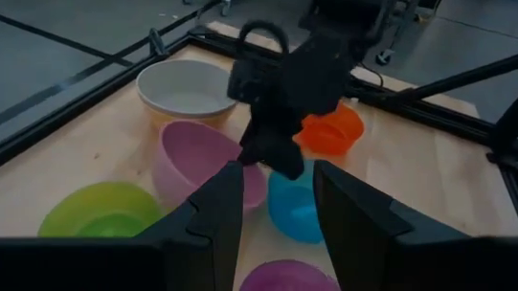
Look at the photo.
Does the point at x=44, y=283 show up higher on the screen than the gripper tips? No.
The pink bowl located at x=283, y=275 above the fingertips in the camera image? No.
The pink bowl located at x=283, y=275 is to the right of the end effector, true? Yes.
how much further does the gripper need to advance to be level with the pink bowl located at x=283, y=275 6.0 inches.
